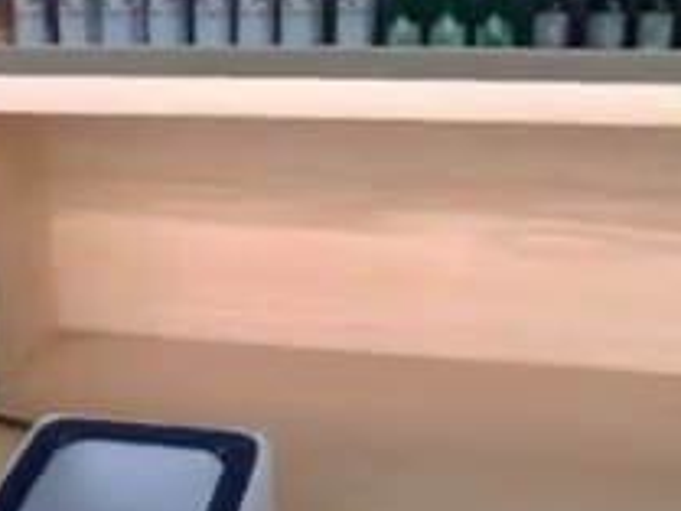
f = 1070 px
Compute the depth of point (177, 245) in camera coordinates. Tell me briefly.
About 62.4 cm.

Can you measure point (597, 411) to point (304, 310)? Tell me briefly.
Roughly 17.0 cm in a straight line.

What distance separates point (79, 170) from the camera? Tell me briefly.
62.6 cm or so.

